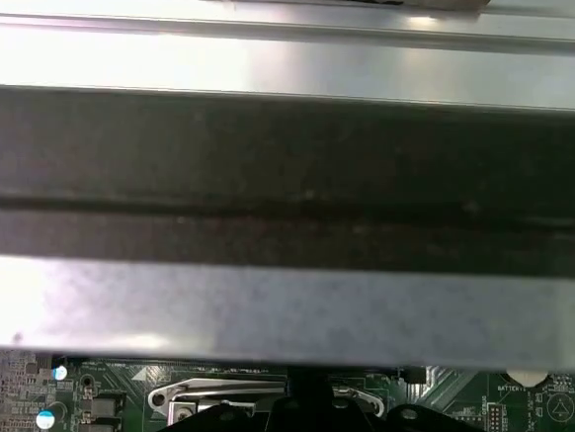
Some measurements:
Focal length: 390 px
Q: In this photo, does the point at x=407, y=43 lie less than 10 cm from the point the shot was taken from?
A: No
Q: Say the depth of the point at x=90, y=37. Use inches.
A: 8.4 in
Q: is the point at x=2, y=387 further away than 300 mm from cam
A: No
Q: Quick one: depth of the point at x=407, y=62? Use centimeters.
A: 21.8 cm
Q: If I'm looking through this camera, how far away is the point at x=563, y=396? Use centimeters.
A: 17.3 cm
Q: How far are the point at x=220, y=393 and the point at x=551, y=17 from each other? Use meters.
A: 0.264 m
